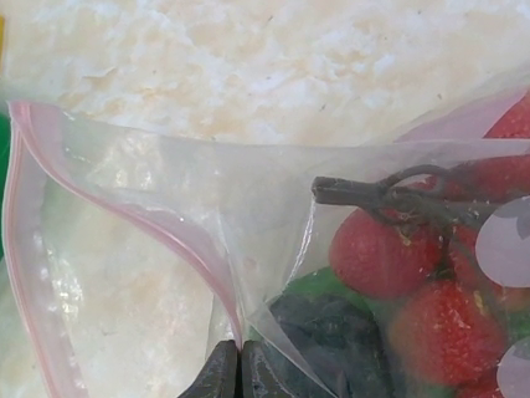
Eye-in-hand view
Operator: Would you mind estimating how wide the red fruit at pixel (443,332) is? [cm] No need to be exact.
Robot: Something like 3cm.
Operator: Tell me the distance from the viewpoint to the bag at pixel (494,276). [cm] No need to be exact.
Robot: 18cm, roughly.
Operator: How far is the red fruit at pixel (443,332) from me, looking through this camera? [cm] No need to be exact.
Robot: It's 18cm away.
